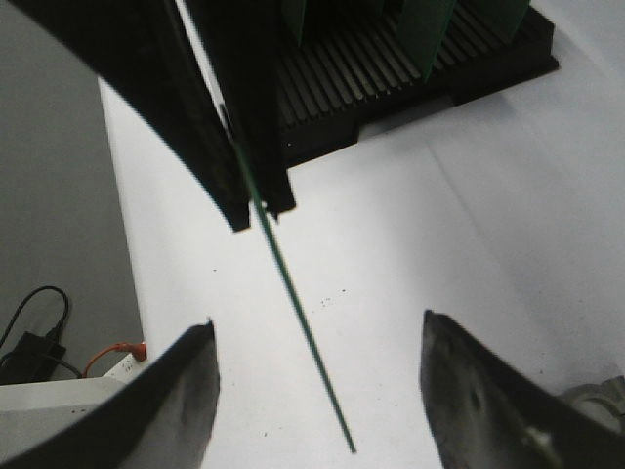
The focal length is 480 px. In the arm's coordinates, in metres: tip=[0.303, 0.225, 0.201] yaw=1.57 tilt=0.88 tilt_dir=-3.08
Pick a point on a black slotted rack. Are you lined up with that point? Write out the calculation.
Black slotted rack: pixel (350, 75)
Where the gripper would land if it went straight down: (347, 439)
Error right in the image ≈ 0.016 m
Error up in the image ≈ 0.258 m
Image right, in the arm's axes = (cos(yaw), sin(yaw)) = (cos(1.57), sin(1.57)) = (0.001, 1.000)
Image up, in the arm's axes = (-sin(yaw), cos(yaw)) = (-1.000, 0.001)
Move = error right × image right + error up × image up = 0.016 × (0.001, 1.000) + 0.258 × (-1.000, 0.001) = (-0.258, 0.016) m
Target = tip + move = (0.303, 0.225) + (-0.258, 0.016) = (0.045, 0.241) m
Length of the move = √((-0.258)² + 0.016²) = 0.258 m
Lined up (within 0.02 m)? 0.258 ≥ 0.02, so no
